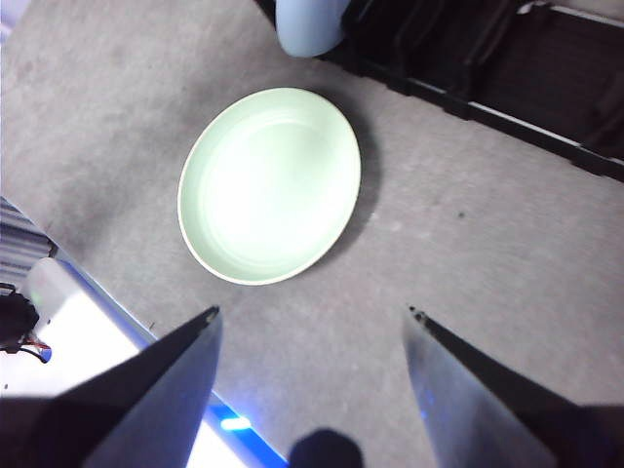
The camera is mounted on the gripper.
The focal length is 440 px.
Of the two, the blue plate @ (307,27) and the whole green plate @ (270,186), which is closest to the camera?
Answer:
The blue plate, it seems.
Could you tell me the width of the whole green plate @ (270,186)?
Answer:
Around 7.8 in, I'd say.
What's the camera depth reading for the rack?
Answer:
14.8 in.
